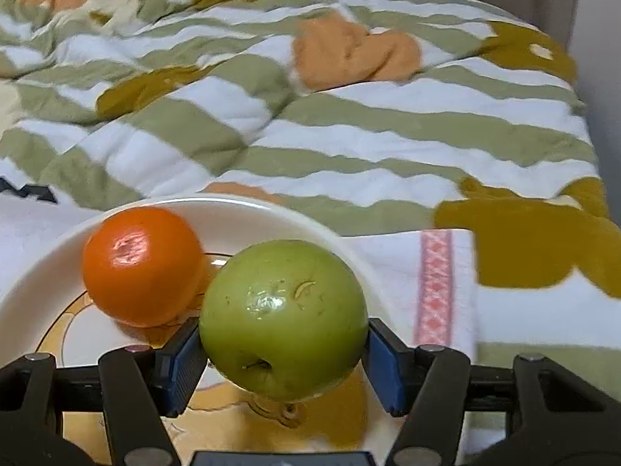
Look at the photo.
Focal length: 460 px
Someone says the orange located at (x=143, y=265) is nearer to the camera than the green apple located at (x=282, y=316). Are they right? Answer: no
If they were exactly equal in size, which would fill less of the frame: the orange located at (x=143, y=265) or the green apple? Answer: the orange
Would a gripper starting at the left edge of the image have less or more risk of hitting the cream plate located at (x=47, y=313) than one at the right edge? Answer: more
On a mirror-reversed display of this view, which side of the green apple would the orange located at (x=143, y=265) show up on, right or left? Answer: right
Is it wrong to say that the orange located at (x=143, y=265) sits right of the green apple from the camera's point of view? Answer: yes
